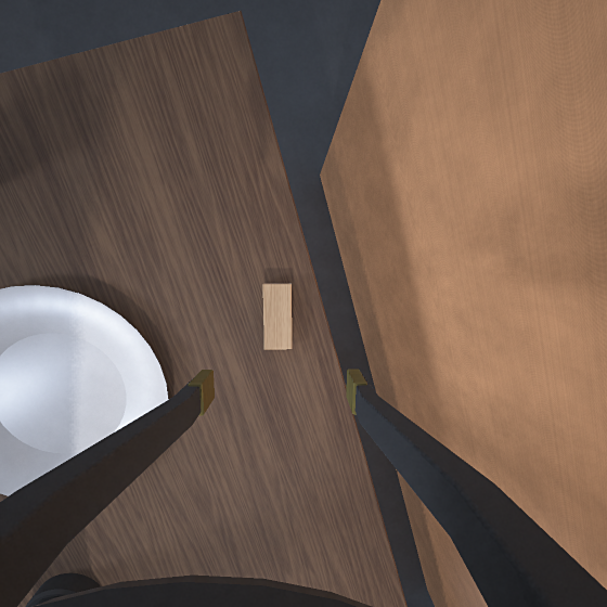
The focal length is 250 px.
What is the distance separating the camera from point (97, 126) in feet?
0.86

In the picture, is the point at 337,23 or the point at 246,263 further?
the point at 337,23

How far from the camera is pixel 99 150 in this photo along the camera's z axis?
0.873 ft

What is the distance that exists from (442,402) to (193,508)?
1.417 feet

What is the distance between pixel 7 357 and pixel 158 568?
0.34 m

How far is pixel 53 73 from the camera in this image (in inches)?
9.99

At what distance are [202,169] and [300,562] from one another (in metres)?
0.54

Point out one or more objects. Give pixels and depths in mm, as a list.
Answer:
- plate (66, 378): 293 mm
- block (278, 315): 286 mm

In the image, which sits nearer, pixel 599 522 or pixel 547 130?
pixel 547 130

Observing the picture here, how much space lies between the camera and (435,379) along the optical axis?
0.45 metres

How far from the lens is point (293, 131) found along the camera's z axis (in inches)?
32.94

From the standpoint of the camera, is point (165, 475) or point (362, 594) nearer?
point (165, 475)

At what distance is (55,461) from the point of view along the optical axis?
304 millimetres

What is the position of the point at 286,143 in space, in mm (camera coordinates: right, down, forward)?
(-57, -546, 841)

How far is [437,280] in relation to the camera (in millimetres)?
357

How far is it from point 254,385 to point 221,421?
0.06 meters

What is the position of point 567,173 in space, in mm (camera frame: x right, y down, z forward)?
(183, -90, 170)

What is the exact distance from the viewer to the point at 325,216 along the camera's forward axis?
88.2cm
